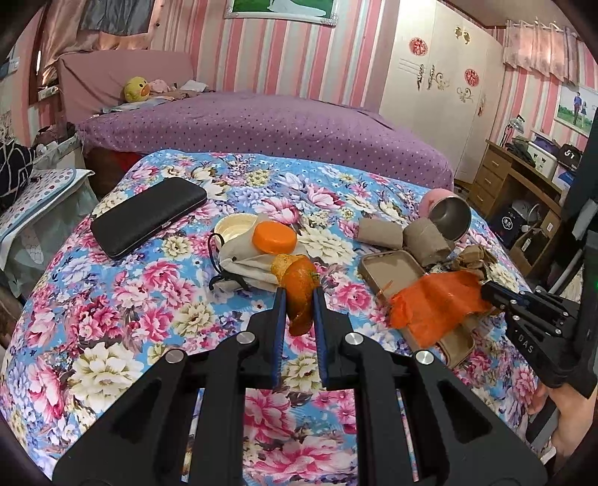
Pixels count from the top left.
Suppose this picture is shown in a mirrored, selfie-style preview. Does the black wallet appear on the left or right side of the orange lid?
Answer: Right
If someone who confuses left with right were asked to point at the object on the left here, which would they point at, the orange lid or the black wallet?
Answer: The orange lid
